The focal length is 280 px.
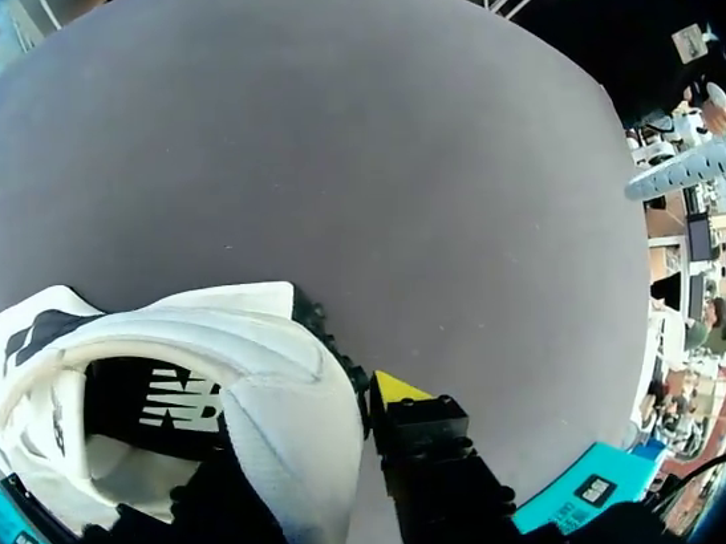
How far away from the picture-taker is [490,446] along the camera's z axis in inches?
7.62

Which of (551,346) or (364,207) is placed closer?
(364,207)

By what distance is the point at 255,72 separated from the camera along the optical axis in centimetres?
14.3

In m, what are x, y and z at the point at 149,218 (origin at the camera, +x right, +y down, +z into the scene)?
(-0.123, -0.031, 0.126)

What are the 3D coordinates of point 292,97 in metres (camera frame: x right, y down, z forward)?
(-0.043, -0.112, 0.151)

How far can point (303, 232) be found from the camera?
0.500 feet

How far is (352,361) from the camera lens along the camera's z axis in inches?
6.22

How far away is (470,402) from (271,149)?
221 mm

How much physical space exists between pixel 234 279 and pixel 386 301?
8.8cm

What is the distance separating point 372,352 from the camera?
0.163 metres

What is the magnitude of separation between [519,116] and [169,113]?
11.64 inches

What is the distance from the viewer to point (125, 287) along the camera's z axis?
120mm

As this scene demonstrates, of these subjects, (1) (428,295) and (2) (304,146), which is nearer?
(2) (304,146)

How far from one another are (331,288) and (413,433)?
0.097m

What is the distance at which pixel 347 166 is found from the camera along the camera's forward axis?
0.160 meters

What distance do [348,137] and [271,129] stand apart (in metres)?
0.048

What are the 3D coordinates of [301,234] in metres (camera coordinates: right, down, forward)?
(-0.034, -0.021, 0.152)

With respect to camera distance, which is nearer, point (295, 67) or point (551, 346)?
point (295, 67)

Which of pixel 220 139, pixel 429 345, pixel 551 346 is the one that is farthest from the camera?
pixel 551 346

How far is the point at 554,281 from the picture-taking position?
0.706 feet

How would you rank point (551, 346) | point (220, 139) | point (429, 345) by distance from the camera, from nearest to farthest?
1. point (220, 139)
2. point (429, 345)
3. point (551, 346)

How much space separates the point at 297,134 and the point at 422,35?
0.167 meters

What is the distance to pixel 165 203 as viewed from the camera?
0.129 metres
